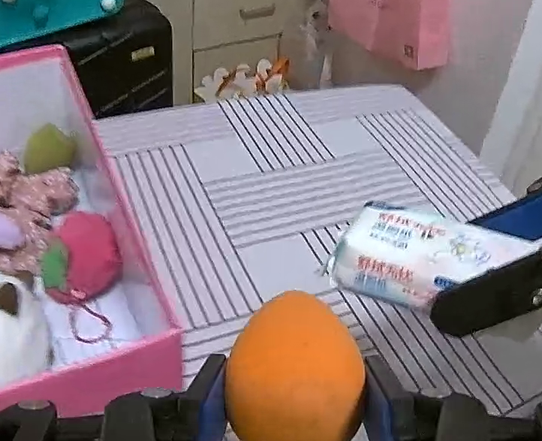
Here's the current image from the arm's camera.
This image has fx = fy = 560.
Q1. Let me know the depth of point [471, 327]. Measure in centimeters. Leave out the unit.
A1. 18.0

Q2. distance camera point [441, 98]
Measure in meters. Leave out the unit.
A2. 1.094

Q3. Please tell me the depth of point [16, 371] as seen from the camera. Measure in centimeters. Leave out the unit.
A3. 26.5

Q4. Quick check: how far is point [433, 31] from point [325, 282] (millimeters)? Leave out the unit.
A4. 769

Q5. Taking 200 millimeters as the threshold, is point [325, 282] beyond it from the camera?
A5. yes

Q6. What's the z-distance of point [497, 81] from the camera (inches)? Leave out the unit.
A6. 37.2

